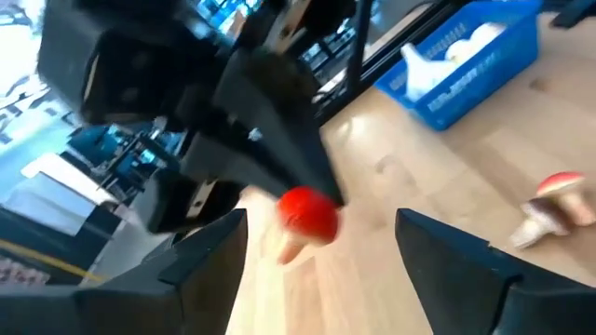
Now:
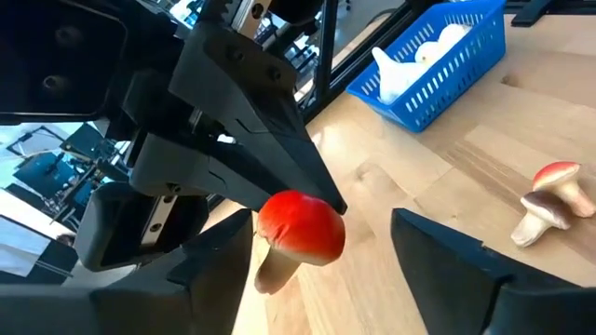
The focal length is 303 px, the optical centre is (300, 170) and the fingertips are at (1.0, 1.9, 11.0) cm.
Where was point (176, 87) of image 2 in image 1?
[218, 100]
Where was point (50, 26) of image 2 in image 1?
[128, 55]
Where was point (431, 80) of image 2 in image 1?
[456, 81]
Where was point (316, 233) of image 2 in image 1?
[317, 223]
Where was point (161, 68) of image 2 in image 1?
[206, 83]
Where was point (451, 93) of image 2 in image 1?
[476, 95]
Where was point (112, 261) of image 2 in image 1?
[164, 228]
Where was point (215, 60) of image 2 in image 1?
[249, 80]
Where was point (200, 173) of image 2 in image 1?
[234, 166]
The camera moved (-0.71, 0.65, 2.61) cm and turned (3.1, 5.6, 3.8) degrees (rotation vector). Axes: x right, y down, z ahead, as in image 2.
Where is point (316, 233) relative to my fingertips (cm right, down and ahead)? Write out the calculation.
In image 1: (317, 223)
Lens distortion: small
Without the rotation = (317, 223) rotated by (-3.1, -5.6, -3.8) degrees = (291, 240)
Shift in x = 291 − 316 = -25 px
Pixels from centre = 291 − 300 = -9 px
Depth = (focal length × move right − pixels from centre × move ahead) ÷ shift = (303 × (-0.71) − (-9) × 2.61) ÷ (-25) = (-215.13 − (-23.49)) ÷ (-25) = -191.64 ÷ (-25) = 7.7 cm
Right of the camera = (x − centre x) × depth ÷ focal length = (316 − 300) × 7.7 ÷ 303 = 0.4 cm
Down from the camera = (y − centre y) × depth ÷ focal length = (233 − 170) × 7.7 ÷ 303 = 1.6 cm
Offset = (right, down, depth) − fingertips = (0.4, 1.6, 7.7) − (1.0, 1.9, 11.0) = (-0.6, -0.3, -3.3) cm
Is that point where the fingertips would close? maybe
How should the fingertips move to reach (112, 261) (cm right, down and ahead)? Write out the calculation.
In image 1: (164, 228)
Lens distortion: small, but the point shifts too little to triangulate reliably
Depth ≈ 15.1 cm
Right of the camera = (x − centre x) × depth ÷ focal length = (112 − 300) × 15.1 ÷ 303 = -9.4 cm
Down from the camera = (y − centre y) × depth ÷ focal length = (261 − 170) × 15.1 ÷ 303 = 4.5 cm
Offset = (right, down, depth) − fingertips = (-9.4, 4.5, 15.1) − (1.0, 1.9, 11.0) = (-10.4, 2.6, 4.1) cm
Is that point where the fingertips would close? no
